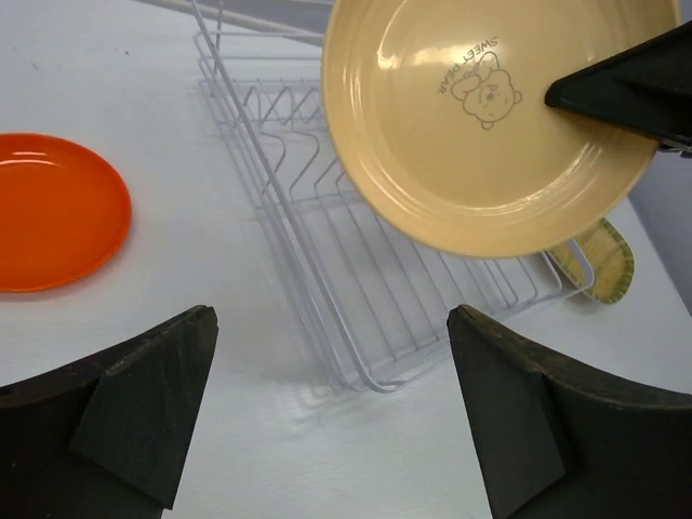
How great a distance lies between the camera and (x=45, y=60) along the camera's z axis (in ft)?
1.381

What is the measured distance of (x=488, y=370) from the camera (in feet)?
0.370

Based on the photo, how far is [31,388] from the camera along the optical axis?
3.03 inches

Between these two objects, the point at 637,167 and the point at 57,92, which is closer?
the point at 637,167

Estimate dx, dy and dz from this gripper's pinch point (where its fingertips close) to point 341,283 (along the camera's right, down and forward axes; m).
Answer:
(-0.003, 0.003, 0.299)

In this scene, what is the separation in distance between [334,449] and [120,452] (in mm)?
312

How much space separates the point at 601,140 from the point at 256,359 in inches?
12.16

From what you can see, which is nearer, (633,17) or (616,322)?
(633,17)

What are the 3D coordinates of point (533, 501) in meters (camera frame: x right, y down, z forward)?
(0.038, 0.048, 0.086)

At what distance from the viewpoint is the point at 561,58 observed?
23.7cm

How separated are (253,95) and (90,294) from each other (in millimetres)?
303

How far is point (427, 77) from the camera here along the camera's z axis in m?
0.234

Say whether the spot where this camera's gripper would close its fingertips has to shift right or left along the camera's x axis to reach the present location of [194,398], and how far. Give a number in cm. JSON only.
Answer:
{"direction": "left", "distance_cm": 4.2}

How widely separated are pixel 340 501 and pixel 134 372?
0.317 meters

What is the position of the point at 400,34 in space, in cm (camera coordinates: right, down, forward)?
(2.8, -12.6, 22.9)

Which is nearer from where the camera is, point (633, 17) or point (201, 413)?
point (633, 17)

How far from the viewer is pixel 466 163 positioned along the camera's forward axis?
9.61 inches

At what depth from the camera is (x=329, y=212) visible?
484 mm

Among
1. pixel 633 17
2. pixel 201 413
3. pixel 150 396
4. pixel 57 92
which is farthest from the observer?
pixel 57 92

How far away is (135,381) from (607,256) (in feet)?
2.317

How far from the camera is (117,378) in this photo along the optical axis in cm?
8.6

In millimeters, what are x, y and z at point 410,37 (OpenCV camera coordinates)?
(33, -125, 230)

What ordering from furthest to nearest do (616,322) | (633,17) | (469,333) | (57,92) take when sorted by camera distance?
(616,322), (57,92), (633,17), (469,333)

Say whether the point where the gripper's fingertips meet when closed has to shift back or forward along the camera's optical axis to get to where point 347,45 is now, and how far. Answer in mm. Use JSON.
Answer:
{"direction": "forward", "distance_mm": 70}

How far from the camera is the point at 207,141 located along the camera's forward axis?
45.7cm

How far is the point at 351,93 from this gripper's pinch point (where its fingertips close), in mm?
133

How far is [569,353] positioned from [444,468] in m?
0.251
